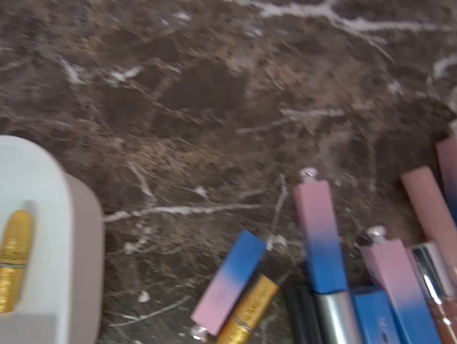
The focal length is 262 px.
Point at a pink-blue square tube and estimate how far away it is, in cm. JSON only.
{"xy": [227, 283], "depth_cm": 18.1}
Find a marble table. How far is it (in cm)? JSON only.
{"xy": [193, 96], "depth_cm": 21.9}
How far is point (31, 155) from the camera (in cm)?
15.9
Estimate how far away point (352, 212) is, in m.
0.195
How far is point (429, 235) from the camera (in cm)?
17.8
